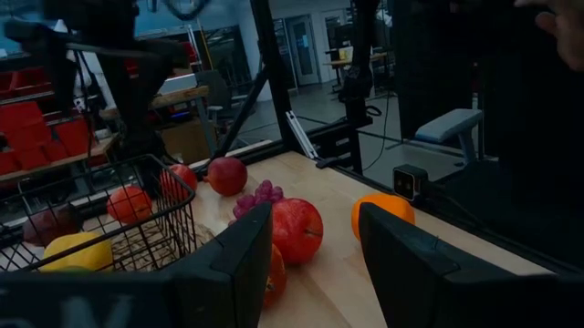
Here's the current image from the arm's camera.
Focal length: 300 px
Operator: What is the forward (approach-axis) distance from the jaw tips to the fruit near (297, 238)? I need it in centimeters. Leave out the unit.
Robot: 20.7
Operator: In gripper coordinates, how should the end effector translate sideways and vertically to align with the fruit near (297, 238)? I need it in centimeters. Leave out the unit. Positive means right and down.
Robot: [-0.8, 14.6]
